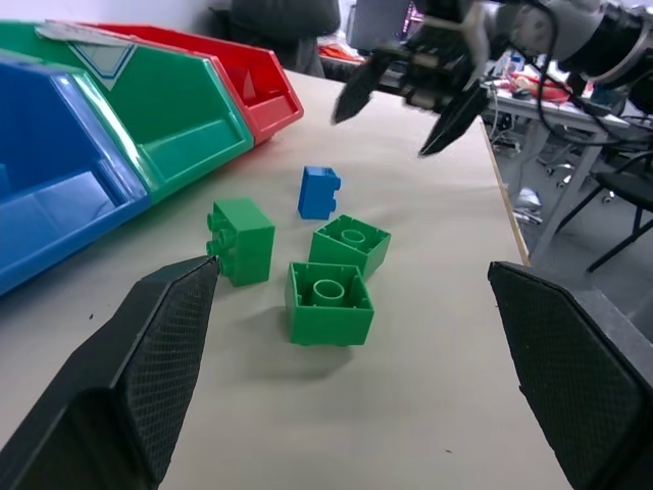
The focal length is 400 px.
Ranking the spot at (290,454) and the spot at (601,43) by distance from the camera, which comes out farther? -> spot at (601,43)
Let me check the distance from the spot at (601,43) to the spot at (194,94). [centimetres] Leave out the unit. -> 33.3
The spot at (38,65) — depth? [centimetres] Leave out the unit. -> 17.3
distance from the spot at (574,20) to the spot at (38,65)? [centimetres] Leave out the unit. -> 37.3
Which sits further from the lens, the spot at (599,322) or the spot at (574,20)? -> spot at (574,20)
From where this photo was taken, how far away is the spot at (194,94)? [centimetres] Leave out the unit. -> 28.8
What's the depth of the spot at (391,195) in this frame? [centimetres] Leave out the unit. -> 31.9
Judging from the image, how far is the spot at (290,454) from the spot at (391,195)? [centimetres] Leave out the unit. -> 23.0
